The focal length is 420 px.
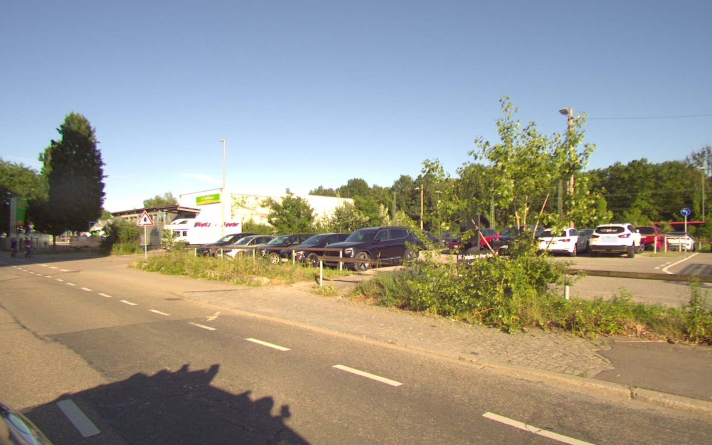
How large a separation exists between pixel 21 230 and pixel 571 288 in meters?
67.9

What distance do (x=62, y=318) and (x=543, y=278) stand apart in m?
9.86

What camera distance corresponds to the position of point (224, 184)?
31.0m

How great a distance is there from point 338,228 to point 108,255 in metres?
22.9

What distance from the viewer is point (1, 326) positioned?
812cm

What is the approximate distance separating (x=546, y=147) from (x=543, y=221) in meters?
1.52

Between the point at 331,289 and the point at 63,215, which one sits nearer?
the point at 331,289

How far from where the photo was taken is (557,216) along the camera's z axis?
21.8ft

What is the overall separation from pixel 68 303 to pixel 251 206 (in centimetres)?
4874

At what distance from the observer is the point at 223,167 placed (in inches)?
1221

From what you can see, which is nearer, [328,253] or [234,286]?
[234,286]

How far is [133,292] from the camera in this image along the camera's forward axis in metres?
14.3

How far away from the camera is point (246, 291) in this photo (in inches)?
501

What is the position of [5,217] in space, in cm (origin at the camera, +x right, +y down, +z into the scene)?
(-5087, -73, 6080)

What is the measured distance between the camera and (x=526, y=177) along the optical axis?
24.0 feet

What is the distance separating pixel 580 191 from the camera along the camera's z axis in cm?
616

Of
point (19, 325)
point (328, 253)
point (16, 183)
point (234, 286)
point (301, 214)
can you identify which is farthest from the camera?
point (16, 183)

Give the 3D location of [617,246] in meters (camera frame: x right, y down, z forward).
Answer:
(12.02, 1.09, 18.96)

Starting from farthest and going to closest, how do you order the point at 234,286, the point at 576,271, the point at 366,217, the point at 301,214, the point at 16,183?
1. the point at 16,183
2. the point at 366,217
3. the point at 301,214
4. the point at 234,286
5. the point at 576,271

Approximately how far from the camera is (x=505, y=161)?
23.8 ft

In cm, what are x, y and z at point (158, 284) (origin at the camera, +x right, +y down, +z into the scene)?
(-763, 233, 1616)

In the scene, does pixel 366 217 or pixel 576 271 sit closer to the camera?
pixel 576 271

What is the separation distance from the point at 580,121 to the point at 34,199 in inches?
2974
